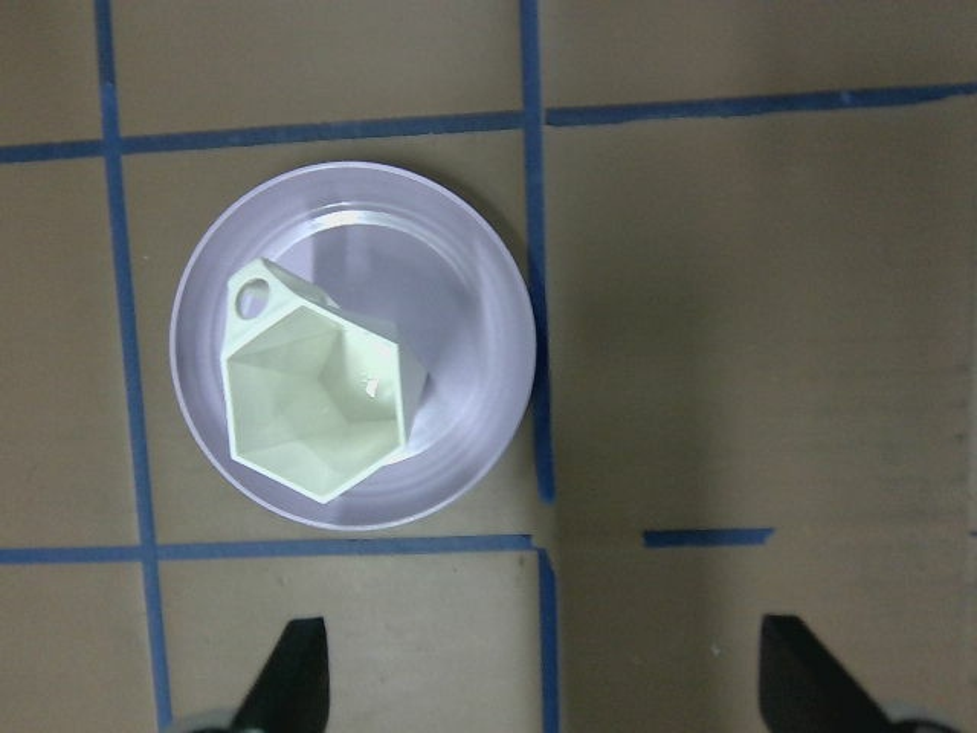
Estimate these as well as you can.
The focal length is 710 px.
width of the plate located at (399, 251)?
Approximately 20.0 cm
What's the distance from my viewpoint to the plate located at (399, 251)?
Approximately 39.2 cm
